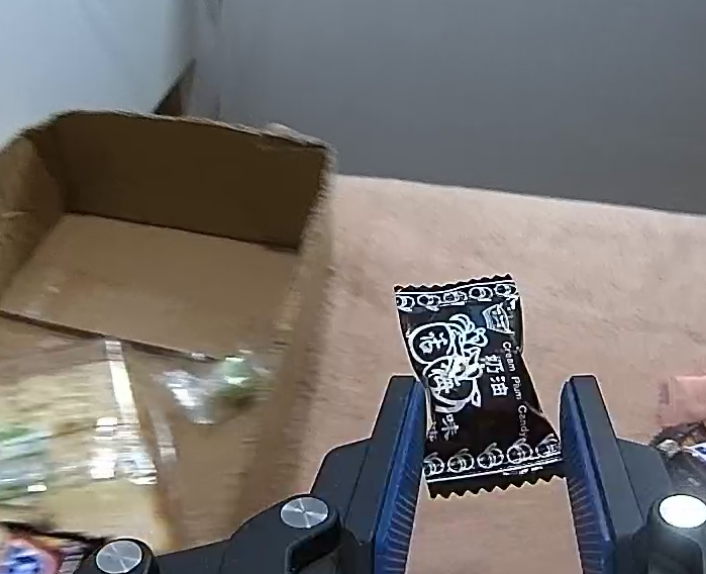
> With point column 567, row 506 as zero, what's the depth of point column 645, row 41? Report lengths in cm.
43.5
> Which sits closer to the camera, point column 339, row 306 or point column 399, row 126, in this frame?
point column 339, row 306
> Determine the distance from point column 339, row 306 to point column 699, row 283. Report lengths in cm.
19.4
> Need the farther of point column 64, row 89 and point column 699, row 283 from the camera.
point column 64, row 89
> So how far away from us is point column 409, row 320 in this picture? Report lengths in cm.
13.5
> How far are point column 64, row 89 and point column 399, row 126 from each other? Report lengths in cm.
45.1
